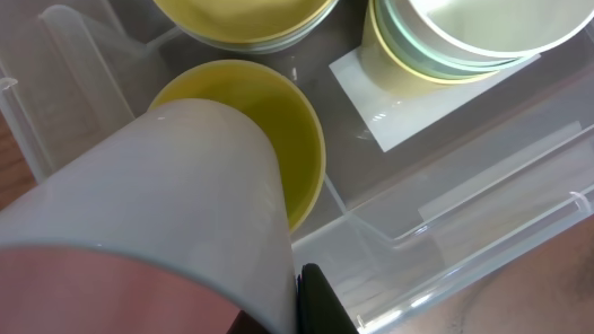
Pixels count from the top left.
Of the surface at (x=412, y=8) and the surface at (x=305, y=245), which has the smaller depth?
The surface at (x=412, y=8)

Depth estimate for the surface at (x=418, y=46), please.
Approx. 14.2 centimeters

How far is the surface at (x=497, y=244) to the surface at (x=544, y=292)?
Approx. 17.4 centimeters

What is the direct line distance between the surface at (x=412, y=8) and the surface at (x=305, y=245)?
Approx. 17.1 centimeters

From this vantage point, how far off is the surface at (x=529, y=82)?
Approx. 24.8 centimeters

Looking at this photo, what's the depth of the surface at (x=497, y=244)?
Approx. 12.0 centimeters

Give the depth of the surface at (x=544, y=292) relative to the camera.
Approx. 25.0 centimeters

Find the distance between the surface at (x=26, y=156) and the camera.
Approx. 12.3 centimeters

